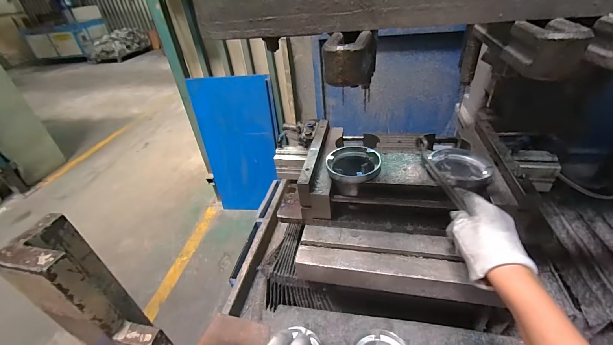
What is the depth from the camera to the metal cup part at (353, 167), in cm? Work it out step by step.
Edges: (326, 168), (381, 168)
Physical size across the view ≈ 10.0 cm
Apparent size = 381 - 326 = 55 px
Focal length ≈ 280 px
Distance from the camera = focal length * physical size / apparent size = 280 * 10.0 / 55 = 50.9 cm
